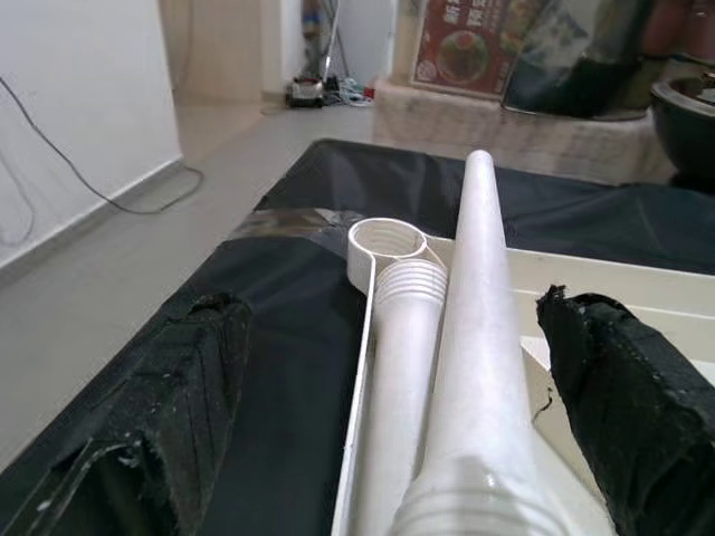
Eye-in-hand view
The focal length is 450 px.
Query: what depth is the point at (530,199) at
Use cm. Round it. Number only.
Result: 46
Query: what depth is the point at (644,56) at
Use cm. Round it. Number only.
Result: 76
Query: what depth is the point at (295,275) at
Use cm. Round it. Number only.
Result: 32
Query: what depth is the point at (327,187) at
Use cm. Round it. Number only.
Result: 44
Query: what depth is the point at (135,426) at
Use cm. Round it. Number only.
Result: 6
Query: what depth is the point at (438,91) at
Use cm. Round it. Number only.
Result: 81
Query: What depth would a depth sensor at the camera report for the point at (455,455) in cm? Round it. Number only.
Result: 13
